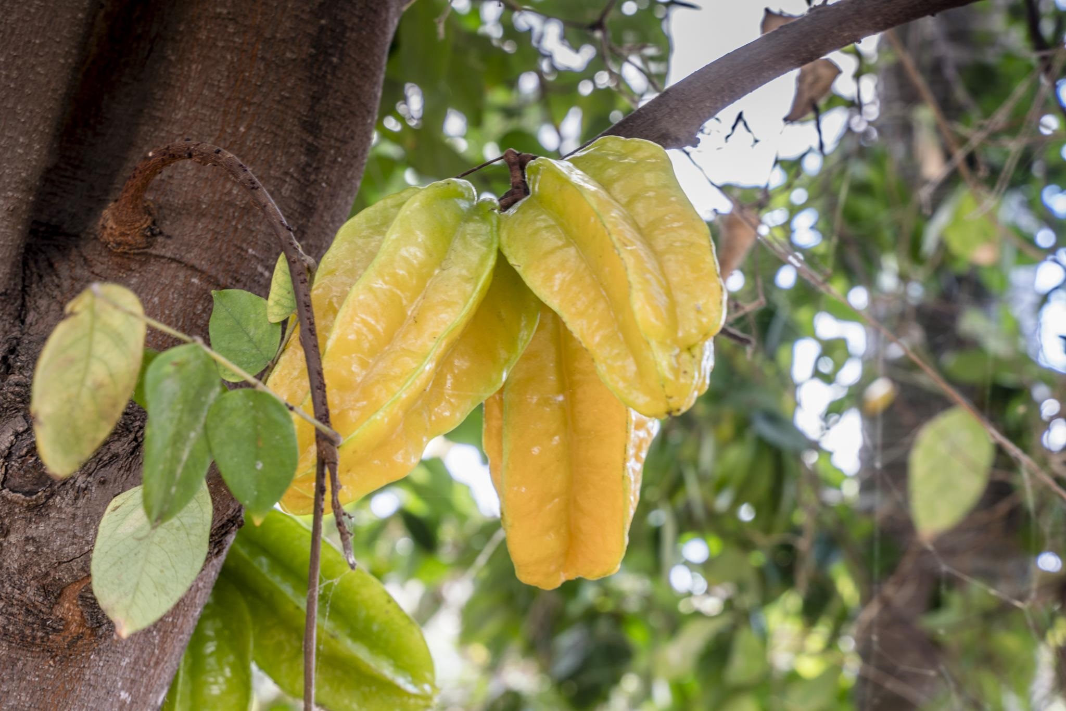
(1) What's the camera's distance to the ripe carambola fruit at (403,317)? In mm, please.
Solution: That's 404 mm.
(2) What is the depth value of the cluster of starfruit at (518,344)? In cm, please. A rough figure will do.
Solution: I'd say 43 cm.
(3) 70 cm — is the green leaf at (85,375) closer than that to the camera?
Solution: yes
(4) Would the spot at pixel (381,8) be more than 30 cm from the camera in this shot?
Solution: yes
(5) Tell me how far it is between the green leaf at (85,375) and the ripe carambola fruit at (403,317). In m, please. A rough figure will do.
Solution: I'd say 0.11 m.
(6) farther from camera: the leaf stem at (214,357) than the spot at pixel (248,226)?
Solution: no
